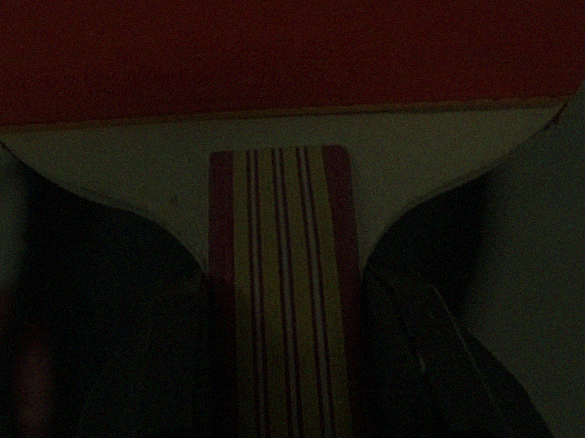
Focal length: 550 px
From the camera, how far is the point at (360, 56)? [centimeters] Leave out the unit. 10.8
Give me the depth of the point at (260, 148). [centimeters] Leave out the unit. 10.3
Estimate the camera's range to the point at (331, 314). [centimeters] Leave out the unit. 8.3
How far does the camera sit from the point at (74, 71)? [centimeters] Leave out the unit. 10.6
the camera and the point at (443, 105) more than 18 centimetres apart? No.
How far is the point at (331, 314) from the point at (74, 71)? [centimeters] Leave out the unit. 6.9
